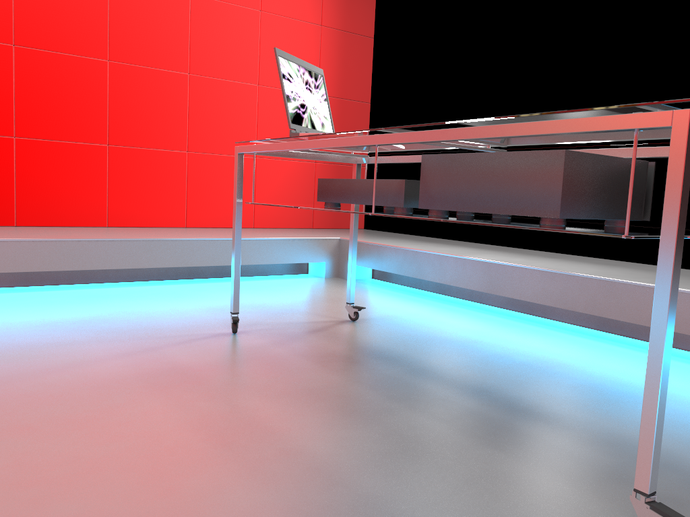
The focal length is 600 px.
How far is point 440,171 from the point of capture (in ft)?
4.98

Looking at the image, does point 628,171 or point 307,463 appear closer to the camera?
point 307,463

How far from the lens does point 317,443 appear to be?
126 centimetres

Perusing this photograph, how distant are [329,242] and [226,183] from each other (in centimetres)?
93

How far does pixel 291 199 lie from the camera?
4422 mm

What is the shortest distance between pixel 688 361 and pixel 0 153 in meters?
3.47

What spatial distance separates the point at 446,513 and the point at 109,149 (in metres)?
3.27

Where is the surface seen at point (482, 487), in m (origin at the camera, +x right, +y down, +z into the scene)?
(0.25, 0.42, 1.10)

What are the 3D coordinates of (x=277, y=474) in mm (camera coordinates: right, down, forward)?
(-125, 403, 1111)

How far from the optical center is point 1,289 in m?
2.82

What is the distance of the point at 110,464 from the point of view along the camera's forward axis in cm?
112

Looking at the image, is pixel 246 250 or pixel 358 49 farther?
pixel 358 49

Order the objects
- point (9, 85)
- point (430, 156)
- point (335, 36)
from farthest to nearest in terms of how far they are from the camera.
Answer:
point (335, 36), point (9, 85), point (430, 156)

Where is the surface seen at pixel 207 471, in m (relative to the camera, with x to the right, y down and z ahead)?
(-0.26, 0.40, 1.11)

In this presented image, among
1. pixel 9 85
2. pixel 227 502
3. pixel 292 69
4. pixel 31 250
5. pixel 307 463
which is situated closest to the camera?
pixel 227 502

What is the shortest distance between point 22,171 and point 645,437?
3.44 m

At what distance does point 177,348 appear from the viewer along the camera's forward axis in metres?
1.94

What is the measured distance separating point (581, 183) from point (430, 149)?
29.4 inches

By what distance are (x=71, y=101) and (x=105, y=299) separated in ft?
4.75

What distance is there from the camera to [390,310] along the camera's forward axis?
2761 millimetres

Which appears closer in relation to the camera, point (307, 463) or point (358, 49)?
point (307, 463)

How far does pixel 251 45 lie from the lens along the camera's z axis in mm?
4097

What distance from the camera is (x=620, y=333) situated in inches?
97.2
